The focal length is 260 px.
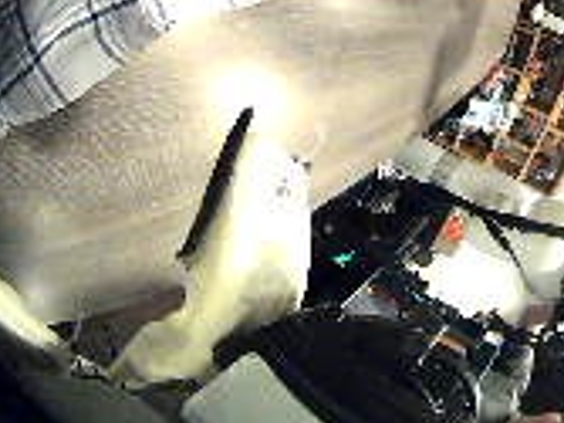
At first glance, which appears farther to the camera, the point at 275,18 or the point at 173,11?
the point at 275,18

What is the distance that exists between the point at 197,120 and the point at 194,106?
0.40 inches

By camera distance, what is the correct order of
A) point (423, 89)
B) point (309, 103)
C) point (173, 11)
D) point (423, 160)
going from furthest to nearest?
point (423, 160) > point (423, 89) > point (309, 103) > point (173, 11)

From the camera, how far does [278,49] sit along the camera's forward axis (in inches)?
6.11

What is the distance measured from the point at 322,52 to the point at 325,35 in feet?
0.05

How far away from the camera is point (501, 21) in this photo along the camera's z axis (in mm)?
362

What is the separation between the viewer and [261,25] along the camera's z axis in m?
0.14

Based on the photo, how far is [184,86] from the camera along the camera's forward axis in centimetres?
14.5

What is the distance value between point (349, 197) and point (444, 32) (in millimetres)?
401

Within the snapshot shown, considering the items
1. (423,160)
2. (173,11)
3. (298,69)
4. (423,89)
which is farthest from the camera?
(423,160)

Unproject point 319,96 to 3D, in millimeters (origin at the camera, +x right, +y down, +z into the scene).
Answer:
(29, -97, 208)

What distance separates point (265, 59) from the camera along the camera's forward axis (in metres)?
0.16

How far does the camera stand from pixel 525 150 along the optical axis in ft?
5.43

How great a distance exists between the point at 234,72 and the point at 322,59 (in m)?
0.08

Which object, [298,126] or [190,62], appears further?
[298,126]

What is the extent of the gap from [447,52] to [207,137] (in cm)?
37.3

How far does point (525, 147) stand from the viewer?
1.64 meters

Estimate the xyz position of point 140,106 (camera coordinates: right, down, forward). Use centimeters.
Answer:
(-8.6, -5.0, 14.0)

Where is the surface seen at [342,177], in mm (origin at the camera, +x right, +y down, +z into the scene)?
(76, -41, 328)

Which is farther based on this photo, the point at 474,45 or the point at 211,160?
the point at 474,45

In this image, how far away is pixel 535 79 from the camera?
1224mm

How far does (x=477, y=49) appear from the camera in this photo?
0.36m

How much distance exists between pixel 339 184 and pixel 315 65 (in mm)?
179
